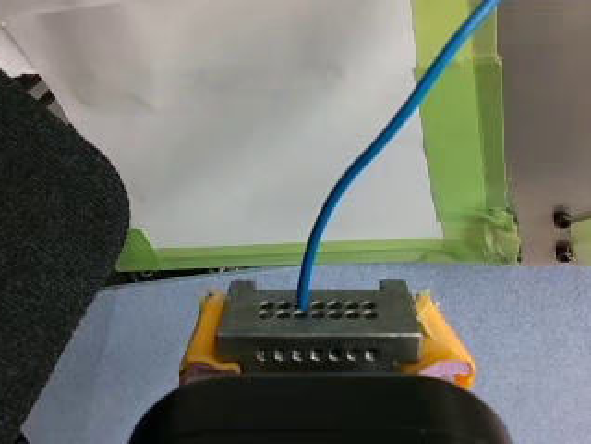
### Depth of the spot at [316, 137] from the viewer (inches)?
Approximately 13.8 in.

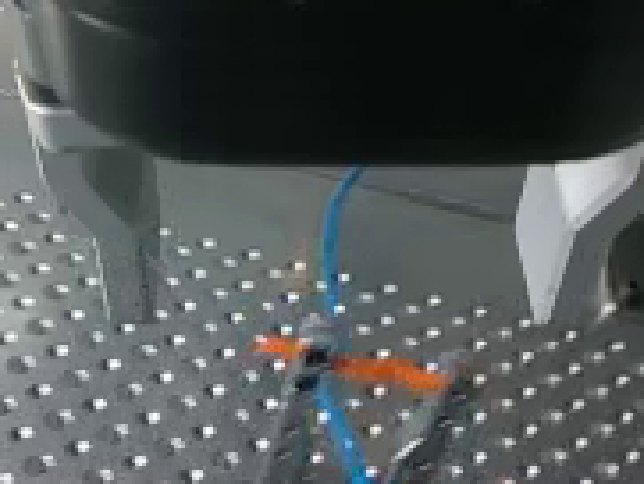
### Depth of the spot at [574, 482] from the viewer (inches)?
Approximately 16.1 in.

